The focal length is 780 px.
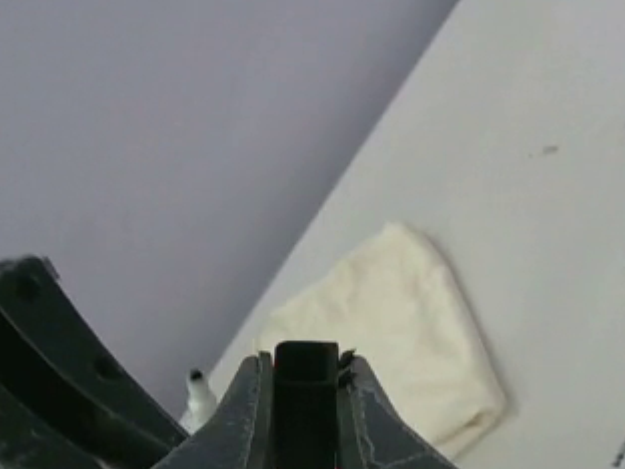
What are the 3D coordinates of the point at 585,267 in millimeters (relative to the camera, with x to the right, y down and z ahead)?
(185, 23, 526)

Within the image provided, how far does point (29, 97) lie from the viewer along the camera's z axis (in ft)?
2.398

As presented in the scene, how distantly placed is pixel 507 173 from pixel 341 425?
56.1 cm

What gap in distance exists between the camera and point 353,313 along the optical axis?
2.115 ft

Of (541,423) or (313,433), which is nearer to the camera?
(313,433)

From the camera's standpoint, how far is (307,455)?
14.4cm

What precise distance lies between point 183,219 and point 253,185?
0.290ft

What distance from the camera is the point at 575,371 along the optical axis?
47.9 centimetres

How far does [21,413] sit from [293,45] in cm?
71.2

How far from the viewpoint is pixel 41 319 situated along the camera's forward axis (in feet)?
0.717

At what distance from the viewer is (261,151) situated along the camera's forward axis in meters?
0.859

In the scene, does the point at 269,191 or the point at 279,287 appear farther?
the point at 269,191

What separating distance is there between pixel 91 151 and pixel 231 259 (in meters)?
0.189

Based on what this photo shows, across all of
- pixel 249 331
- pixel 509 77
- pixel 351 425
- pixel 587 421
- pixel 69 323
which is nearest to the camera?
pixel 351 425

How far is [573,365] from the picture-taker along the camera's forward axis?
48.4 centimetres

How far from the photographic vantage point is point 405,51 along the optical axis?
93.8 centimetres

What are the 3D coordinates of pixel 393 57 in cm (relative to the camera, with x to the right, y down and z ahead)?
(9.6, -20.7, 93.0)
